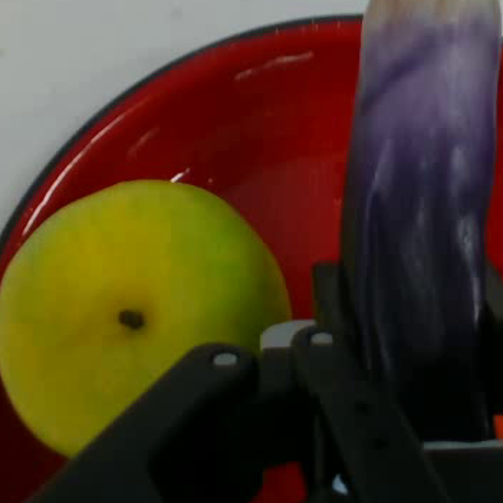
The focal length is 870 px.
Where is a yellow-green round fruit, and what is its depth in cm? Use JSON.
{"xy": [142, 272], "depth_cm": 21.5}
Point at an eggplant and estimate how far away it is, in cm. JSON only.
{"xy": [421, 164], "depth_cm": 15.2}
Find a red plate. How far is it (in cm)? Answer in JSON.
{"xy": [245, 121], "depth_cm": 27.9}
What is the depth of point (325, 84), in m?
0.277
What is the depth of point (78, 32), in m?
0.296
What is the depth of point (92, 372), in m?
0.209
